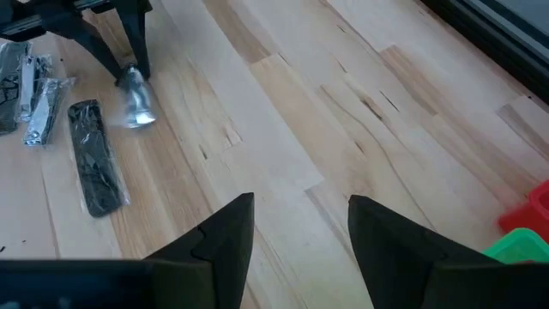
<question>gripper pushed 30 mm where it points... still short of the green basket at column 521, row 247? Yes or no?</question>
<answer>Yes</answer>
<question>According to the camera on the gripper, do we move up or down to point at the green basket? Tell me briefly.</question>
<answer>It's down.</answer>
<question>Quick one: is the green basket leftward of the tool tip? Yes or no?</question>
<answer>No</answer>
